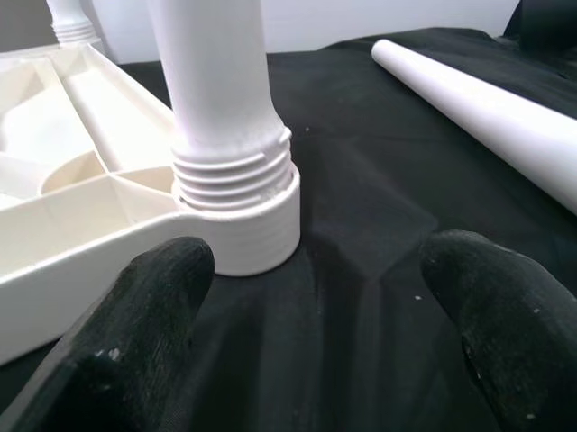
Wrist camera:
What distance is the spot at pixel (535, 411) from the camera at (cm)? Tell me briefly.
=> Maybe 6.0cm.
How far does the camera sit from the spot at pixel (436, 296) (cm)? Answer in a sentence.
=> It's 9.5cm away.
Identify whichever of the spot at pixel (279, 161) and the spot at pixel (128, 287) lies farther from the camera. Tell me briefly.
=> the spot at pixel (279, 161)
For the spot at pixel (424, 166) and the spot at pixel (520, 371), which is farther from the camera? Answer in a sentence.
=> The spot at pixel (424, 166) is farther.
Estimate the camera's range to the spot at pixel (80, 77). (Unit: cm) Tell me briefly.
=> Looks like 39.1cm.
